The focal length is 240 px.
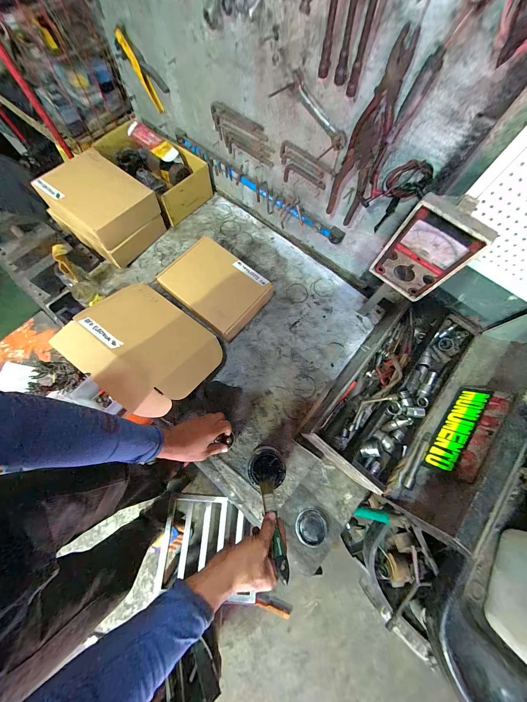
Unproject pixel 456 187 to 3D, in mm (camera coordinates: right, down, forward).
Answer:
(365, -309, 461)

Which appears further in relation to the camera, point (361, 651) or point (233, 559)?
point (361, 651)

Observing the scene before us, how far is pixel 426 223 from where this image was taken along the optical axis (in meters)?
0.380

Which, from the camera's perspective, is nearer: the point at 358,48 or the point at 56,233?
the point at 358,48

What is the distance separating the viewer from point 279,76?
0.476 metres

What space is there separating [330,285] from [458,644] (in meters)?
0.768

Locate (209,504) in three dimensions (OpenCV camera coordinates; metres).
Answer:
(-0.203, 0.573, 0.908)

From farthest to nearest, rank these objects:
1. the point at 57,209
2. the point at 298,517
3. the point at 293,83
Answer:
1. the point at 57,209
2. the point at 298,517
3. the point at 293,83

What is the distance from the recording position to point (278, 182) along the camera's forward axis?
678 mm

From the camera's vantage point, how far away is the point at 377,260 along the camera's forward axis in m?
0.507

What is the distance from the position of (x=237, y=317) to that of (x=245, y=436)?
0.321 m

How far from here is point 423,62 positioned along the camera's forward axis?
1.152 ft

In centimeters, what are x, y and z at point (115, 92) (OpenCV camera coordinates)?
(-50.5, -88.1, 83.1)

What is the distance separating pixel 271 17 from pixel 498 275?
2.122 feet

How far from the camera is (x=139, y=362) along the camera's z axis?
55.2 centimetres

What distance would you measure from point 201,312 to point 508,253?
67.4cm

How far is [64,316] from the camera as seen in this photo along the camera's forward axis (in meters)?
0.760

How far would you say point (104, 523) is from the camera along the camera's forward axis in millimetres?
1071

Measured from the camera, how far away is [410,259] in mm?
451

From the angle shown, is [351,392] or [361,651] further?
[361,651]

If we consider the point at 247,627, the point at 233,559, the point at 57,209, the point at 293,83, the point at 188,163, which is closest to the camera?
the point at 233,559

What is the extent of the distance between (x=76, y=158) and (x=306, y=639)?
201.4cm

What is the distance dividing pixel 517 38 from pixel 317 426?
0.682m
